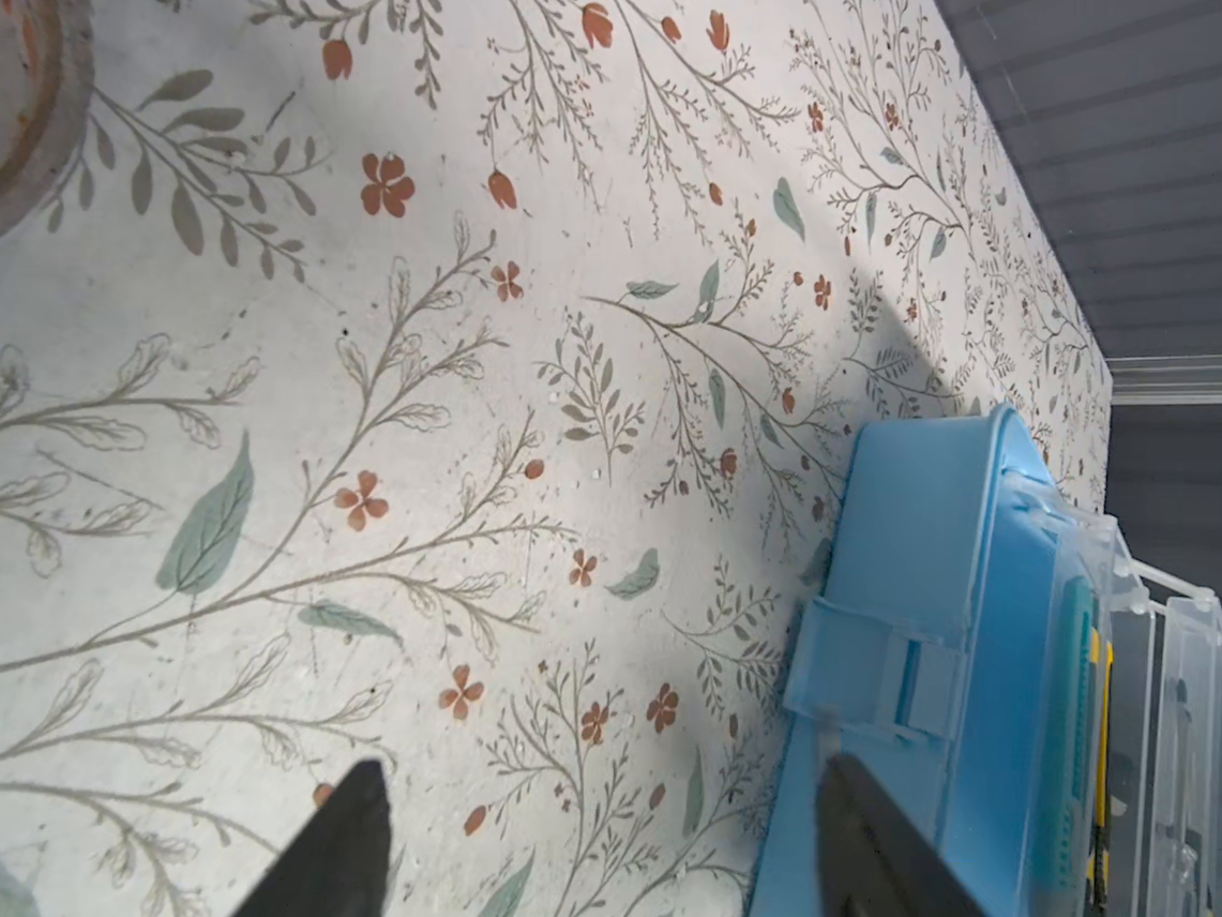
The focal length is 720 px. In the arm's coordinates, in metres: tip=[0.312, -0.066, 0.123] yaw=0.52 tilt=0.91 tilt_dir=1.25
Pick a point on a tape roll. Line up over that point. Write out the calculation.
Tape roll: pixel (50, 21)
Where the gripper would land: (273, 645)
Offset right in the image: about -0.052 m
Offset up in the image: about 0.114 m
Image right, in the arm's axes = (cos(yaw), sin(yaw)) = (cos(0.52), sin(0.52)) = (0.868, 0.497)
Image up, in the arm's axes = (-sin(yaw), cos(yaw)) = (-0.497, 0.868)
Move = offset right * image right + offset up * image up = -0.052 * (0.868, 0.497) + 0.114 * (-0.497, 0.868) = (-0.102, 0.073) m
Goal = tip + move = (0.312, -0.066) + (-0.102, 0.073) = (0.210, 0.007) m
Distance to move = sqrt((-0.102)^2 + 0.073^2) = 0.125 m
Already lined up (within 0.02 m)? 0.125 >= 0.02, so no
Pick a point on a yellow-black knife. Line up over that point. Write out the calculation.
Yellow-black knife: pixel (1105, 745)
Where the gripper would land: (273, 645)
Offset right in the image: about 0.391 m
Offset up in the image: about -0.100 m
Image right, in the arm's axes = (cos(yaw), sin(yaw)) = (cos(0.52), sin(0.52)) = (0.868, 0.497)
Image up, in the arm's axes = (-sin(yaw), cos(yaw)) = (-0.497, 0.868)
Move = offset right * image right + offset up * image up = 0.391 * (0.868, 0.497) + (-0.100) * (-0.497, 0.868) = (0.389, 0.108) m
Goal = tip + move = (0.312, -0.066) + (0.389, 0.108) = (0.701, 0.042) m
Distance to move = sqrt(0.389^2 + 0.108^2) = 0.404 m
Already lined up (within 0.02 m)? 0.404 >= 0.02, so no
